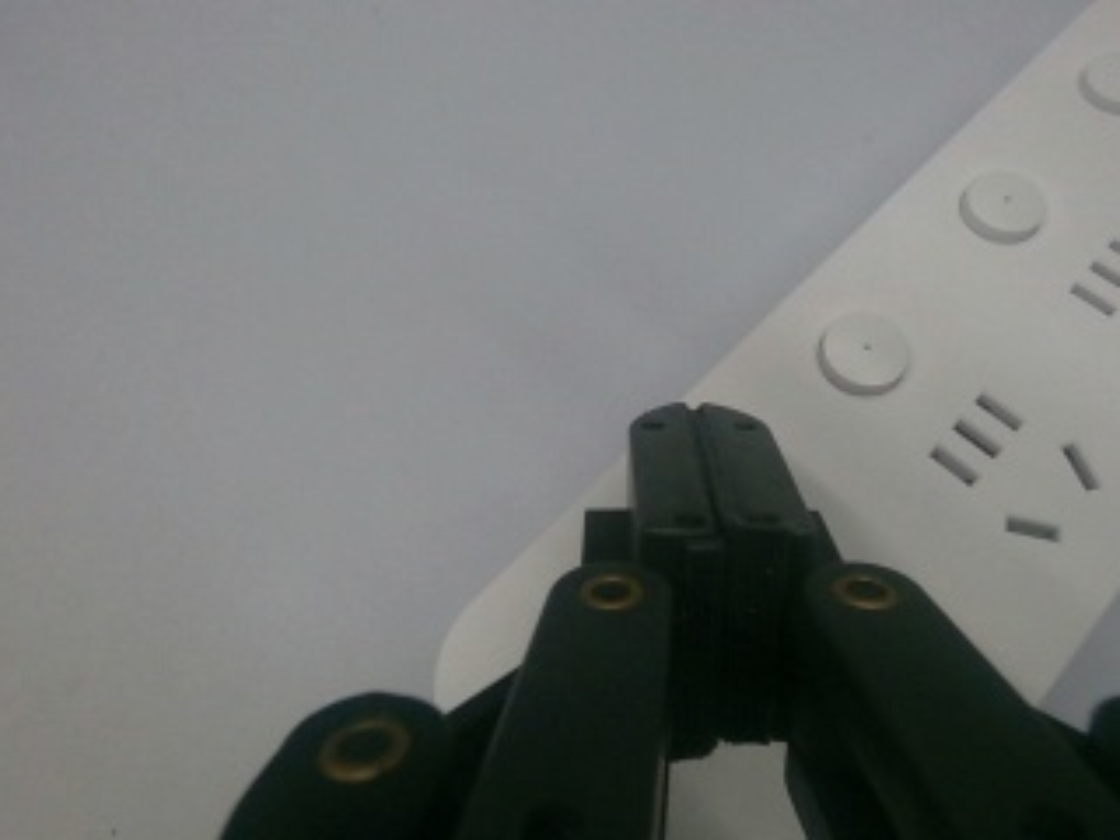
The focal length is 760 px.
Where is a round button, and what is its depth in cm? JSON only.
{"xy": [862, 344], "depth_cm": 12.5}
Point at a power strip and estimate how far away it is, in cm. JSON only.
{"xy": [1002, 376], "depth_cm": 12.3}
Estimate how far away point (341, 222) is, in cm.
18.0
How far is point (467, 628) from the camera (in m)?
0.109
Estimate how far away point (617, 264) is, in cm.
17.3
